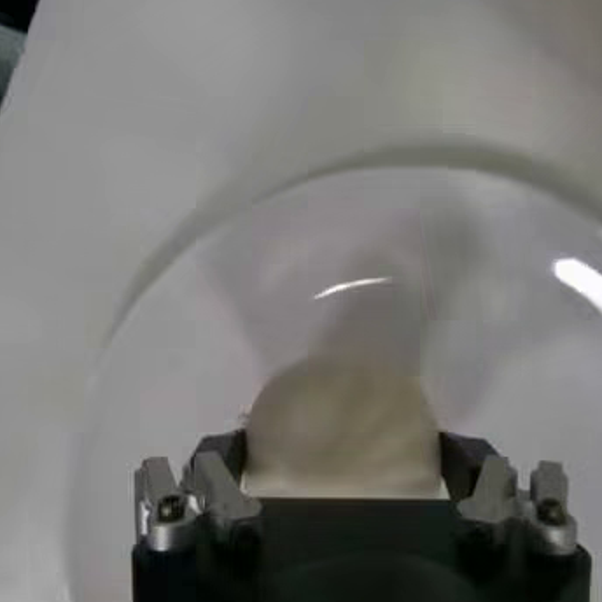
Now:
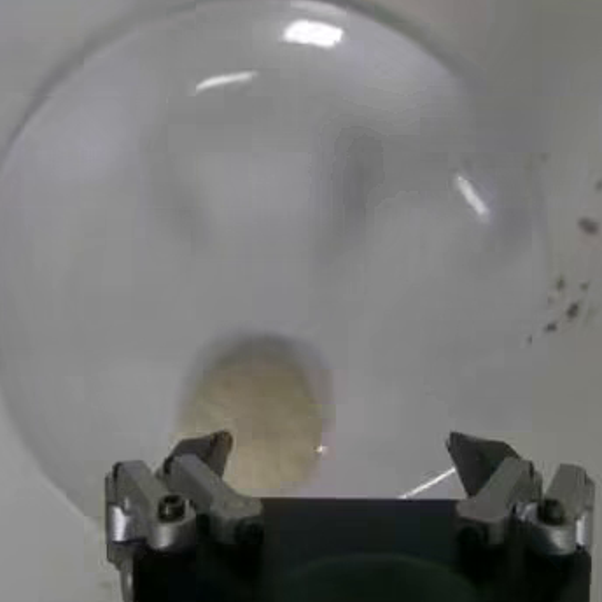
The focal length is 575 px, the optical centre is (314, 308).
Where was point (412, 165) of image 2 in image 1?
[594, 376]
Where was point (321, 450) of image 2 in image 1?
out of view
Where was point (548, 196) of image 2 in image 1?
out of view
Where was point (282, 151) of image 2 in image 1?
[438, 337]
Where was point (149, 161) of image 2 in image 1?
[283, 329]
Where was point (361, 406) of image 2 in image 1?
out of view
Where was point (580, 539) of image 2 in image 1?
on the gripper
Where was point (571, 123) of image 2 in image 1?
out of view
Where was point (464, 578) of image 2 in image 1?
on the gripper
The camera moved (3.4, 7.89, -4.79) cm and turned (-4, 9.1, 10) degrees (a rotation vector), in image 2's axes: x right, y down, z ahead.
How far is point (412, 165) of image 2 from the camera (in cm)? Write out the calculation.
Match in image 1: (594, 376)
Lens distortion: small
With the camera's turn undone = (594, 376) rotated by (4, -9.1, -10) degrees = (492, 294)
Disparity in y = 294 − 165 = 129 px
Pixels from centre = 294 − 308 = -14 px
Depth = (focal length × move down − pixels from centre × move ahead) / disparity = (575 × 7.89 − (-14) × (-4.79)) / 129 = (4536.75 − 67.06) / 129 = 4469.69 / 129 = 34.6 cm
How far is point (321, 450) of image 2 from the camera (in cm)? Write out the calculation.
Match in image 1: out of view, so can't triangulate
Depth by eye ≈ 34.6 cm
